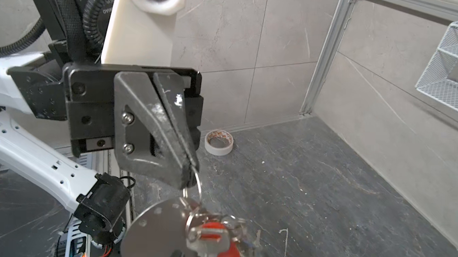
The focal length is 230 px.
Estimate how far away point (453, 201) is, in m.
0.563
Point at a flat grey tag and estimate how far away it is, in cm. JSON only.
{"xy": [151, 244], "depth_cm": 12.7}
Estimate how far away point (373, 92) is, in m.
0.715
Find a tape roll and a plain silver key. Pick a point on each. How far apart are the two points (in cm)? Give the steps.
Tape roll: at (218, 142), depth ≈ 73.9 cm
Plain silver key: at (206, 256), depth ≈ 12.1 cm
Gap in the image plane ≈ 2.3 cm
Depth gap = 73.9 − 12.1 = 61.8 cm
Distance = √(gap in the image plane² + depth gap²) = √(2.3² + 61.8²) = 61.8 cm
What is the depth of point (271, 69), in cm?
81.1
